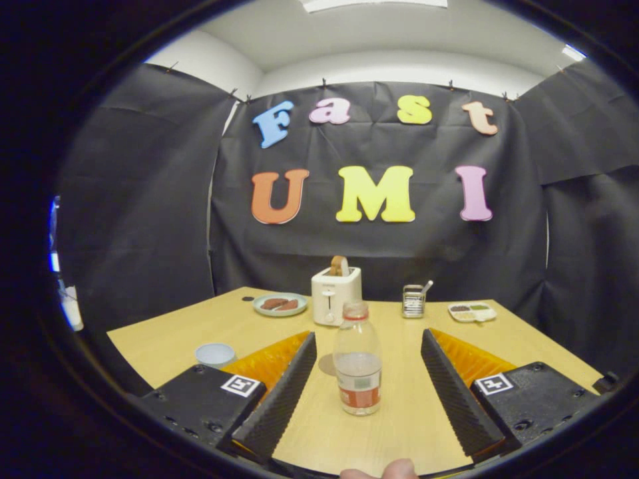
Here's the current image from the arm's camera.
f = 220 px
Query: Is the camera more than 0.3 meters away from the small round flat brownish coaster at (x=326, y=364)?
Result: yes
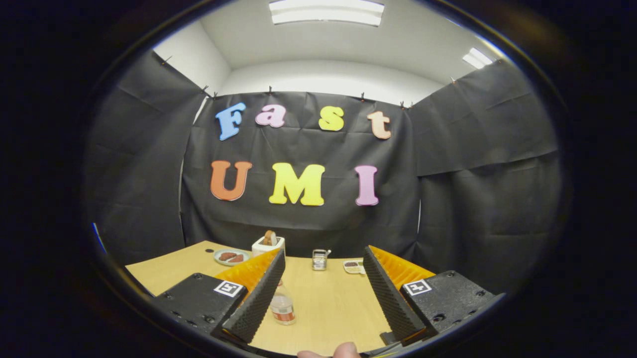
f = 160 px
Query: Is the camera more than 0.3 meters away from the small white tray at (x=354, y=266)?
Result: yes
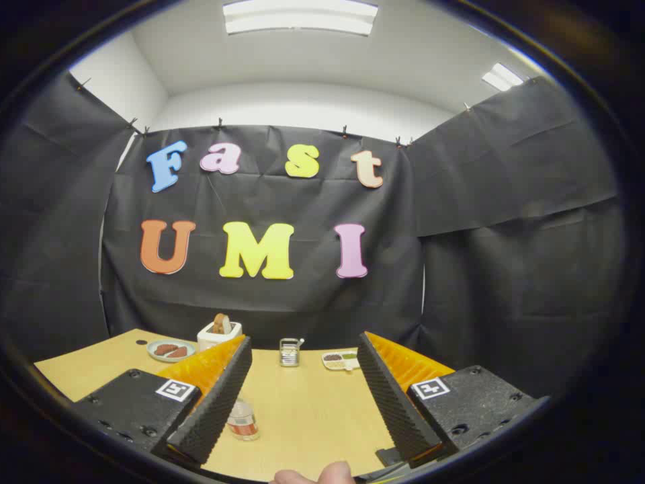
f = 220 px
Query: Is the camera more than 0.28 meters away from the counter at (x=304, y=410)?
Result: yes
